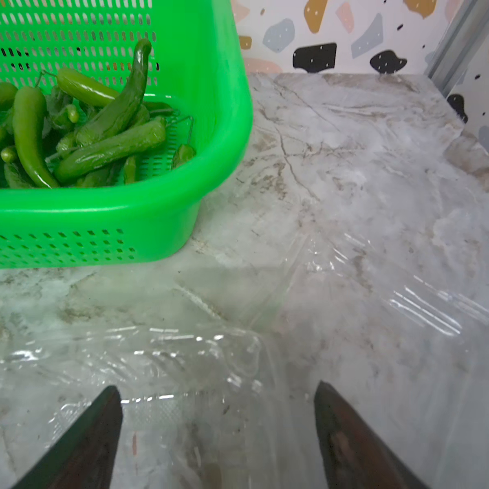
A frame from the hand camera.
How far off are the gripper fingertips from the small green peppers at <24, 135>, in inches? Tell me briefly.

About 8.8 in.

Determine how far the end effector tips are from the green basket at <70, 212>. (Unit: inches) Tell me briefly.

My estimate: 3.3 in.

